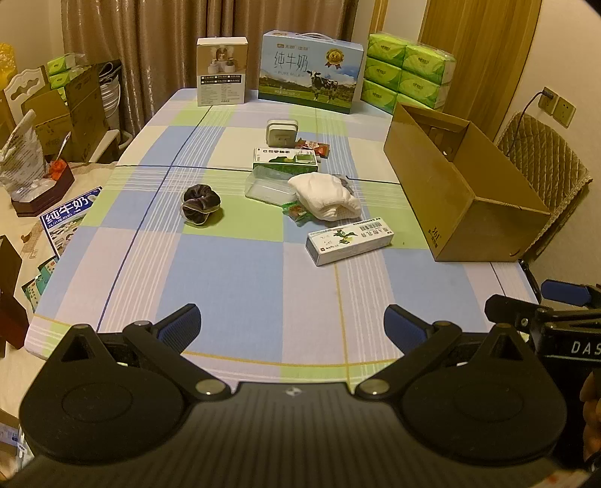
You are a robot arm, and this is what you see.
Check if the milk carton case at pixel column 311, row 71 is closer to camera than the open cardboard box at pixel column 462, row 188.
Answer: No
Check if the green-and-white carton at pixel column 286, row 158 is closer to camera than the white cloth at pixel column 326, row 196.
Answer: No
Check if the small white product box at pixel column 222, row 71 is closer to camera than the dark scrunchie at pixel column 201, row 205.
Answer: No
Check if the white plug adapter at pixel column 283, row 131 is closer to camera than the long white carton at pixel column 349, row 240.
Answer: No
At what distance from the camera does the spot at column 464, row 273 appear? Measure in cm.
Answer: 38.8 cm
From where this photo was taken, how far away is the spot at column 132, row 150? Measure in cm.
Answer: 51.6 cm
